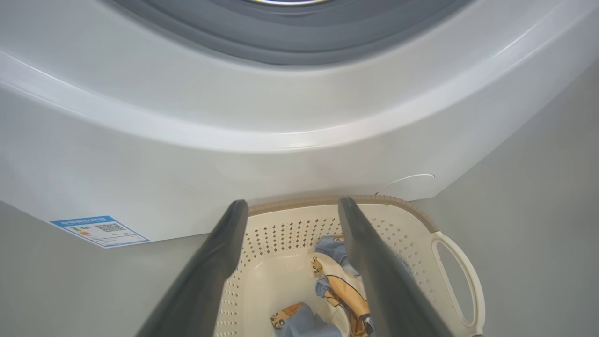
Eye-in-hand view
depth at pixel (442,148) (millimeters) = 285
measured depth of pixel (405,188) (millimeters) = 381
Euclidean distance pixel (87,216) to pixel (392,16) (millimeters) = 354
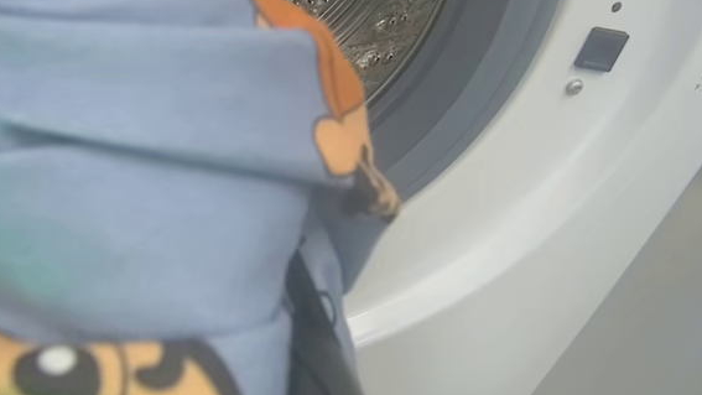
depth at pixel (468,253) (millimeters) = 385
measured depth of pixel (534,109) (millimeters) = 333
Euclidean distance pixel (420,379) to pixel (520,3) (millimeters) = 267
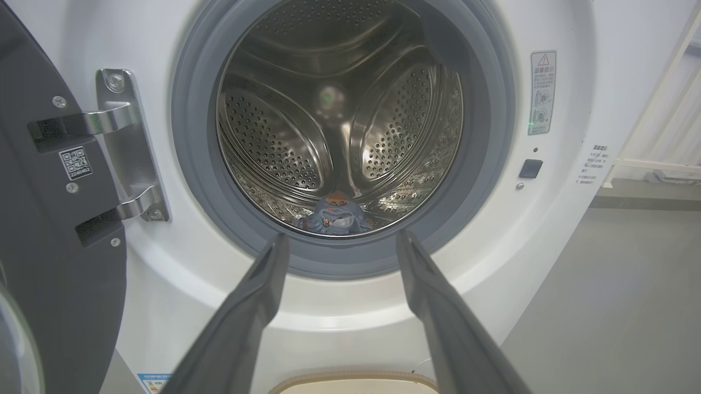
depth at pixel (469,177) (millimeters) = 303
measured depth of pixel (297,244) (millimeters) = 351
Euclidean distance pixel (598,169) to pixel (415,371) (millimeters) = 396
